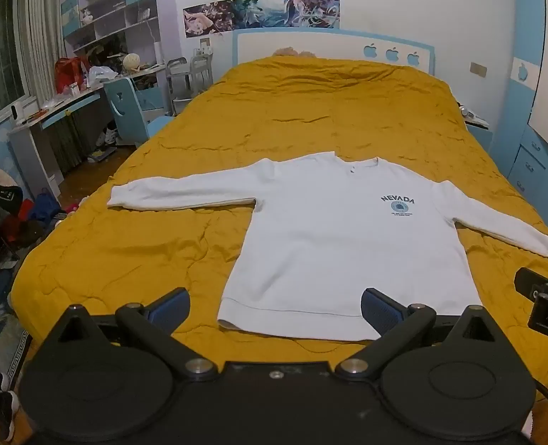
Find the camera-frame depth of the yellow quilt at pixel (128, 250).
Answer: 488 millimetres from the camera.
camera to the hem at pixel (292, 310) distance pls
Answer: Around 395 millimetres.
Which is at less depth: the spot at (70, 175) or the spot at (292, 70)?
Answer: That would be the spot at (292, 70).
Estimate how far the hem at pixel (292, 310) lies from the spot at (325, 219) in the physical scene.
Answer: Around 241 millimetres, point to point.
